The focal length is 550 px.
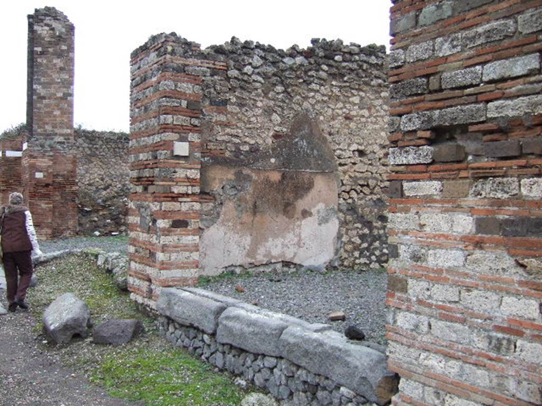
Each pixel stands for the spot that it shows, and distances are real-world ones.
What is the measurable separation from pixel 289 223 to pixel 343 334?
381 centimetres

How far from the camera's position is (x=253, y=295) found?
675 cm

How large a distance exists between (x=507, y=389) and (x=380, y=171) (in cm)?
633

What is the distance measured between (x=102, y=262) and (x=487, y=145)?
26.0 feet

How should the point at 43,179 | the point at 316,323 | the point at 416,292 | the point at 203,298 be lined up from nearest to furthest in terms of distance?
1. the point at 416,292
2. the point at 316,323
3. the point at 203,298
4. the point at 43,179

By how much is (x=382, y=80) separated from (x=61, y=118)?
36.1 feet

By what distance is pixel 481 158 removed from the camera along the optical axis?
11.5ft

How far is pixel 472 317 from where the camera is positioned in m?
3.45

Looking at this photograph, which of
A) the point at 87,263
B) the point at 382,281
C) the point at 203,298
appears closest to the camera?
the point at 203,298

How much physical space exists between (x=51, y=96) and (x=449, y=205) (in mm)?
15423

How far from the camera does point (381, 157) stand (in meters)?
9.31

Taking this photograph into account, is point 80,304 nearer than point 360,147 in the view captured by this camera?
Yes

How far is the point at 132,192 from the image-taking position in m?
7.68

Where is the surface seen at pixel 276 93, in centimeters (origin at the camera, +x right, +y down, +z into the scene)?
(8, -167, 841)

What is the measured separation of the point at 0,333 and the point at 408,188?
223 inches

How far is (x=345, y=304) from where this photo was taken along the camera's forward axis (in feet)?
20.6

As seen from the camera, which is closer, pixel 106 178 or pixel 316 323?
pixel 316 323

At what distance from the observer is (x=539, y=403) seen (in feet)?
10.1

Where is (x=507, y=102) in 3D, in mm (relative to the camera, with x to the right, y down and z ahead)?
(1422, -607, 3320)

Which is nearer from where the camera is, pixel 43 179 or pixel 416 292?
pixel 416 292

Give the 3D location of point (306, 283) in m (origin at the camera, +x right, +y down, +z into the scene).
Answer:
(0.49, 1.12, 7.68)

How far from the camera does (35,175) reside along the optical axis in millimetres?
16062

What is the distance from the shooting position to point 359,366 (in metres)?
4.09
